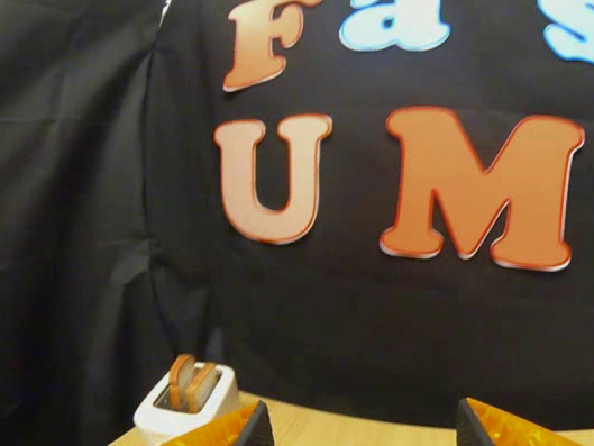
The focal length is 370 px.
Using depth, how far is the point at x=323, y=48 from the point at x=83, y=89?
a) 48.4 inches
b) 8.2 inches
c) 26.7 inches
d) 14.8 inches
c)
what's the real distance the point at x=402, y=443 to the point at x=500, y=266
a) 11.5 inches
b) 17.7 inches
b)
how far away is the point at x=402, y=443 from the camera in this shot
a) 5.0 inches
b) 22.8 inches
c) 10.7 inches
b)
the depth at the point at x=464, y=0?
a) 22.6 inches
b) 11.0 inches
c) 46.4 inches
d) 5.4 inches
a)
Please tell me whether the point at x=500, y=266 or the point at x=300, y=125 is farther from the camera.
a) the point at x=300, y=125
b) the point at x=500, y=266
a)
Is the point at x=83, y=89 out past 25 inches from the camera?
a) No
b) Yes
b)
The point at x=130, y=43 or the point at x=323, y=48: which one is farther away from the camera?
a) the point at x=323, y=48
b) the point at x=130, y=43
b)
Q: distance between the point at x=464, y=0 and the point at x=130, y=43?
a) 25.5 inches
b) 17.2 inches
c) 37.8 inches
c)
